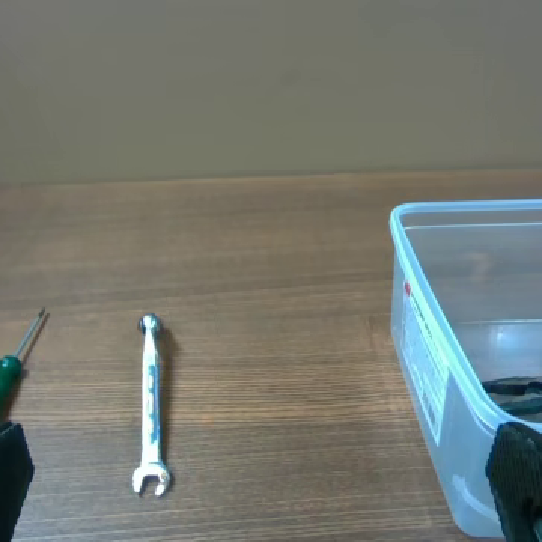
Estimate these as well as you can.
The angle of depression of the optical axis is 34 degrees.
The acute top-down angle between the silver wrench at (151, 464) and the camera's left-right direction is 81 degrees.
